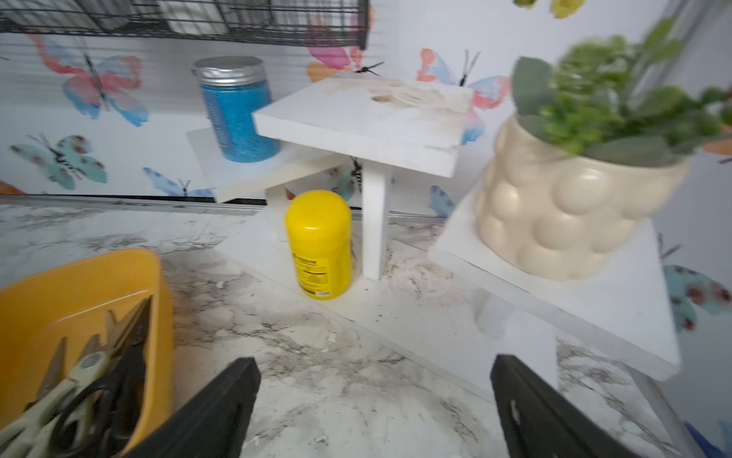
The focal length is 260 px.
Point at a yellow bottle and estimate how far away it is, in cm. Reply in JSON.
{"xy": [318, 212], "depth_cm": 26.5}
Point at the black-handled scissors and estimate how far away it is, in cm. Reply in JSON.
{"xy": [120, 385], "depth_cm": 23.8}
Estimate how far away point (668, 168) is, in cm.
12.2
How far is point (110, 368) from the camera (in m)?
0.253
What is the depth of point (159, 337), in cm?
24.4
